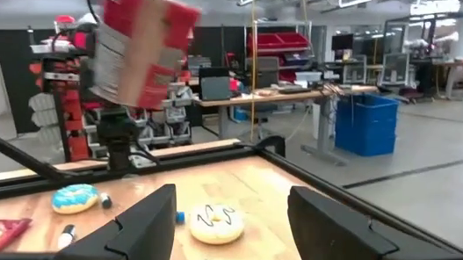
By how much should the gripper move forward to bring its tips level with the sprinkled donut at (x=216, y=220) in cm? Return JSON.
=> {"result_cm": 27.0}
